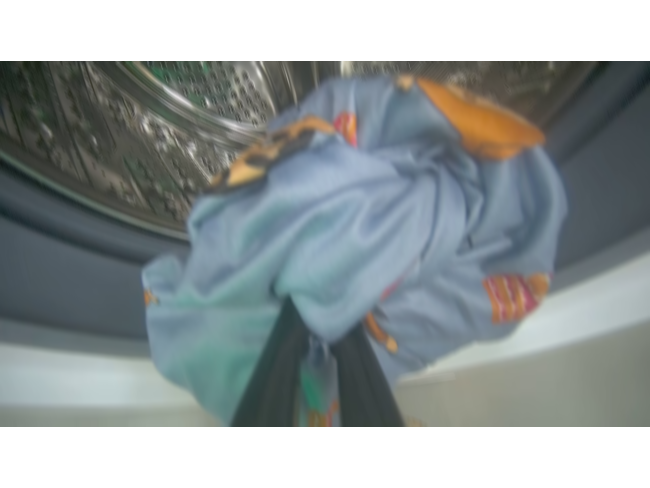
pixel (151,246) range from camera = 16.3cm
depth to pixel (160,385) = 19.4cm
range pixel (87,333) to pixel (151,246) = 6.4cm
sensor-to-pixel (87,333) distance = 11.5cm
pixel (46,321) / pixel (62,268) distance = 2.9cm
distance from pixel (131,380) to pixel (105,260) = 10.0cm
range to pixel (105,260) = 13.9cm
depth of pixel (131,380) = 18.0cm
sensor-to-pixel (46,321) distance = 10.6cm
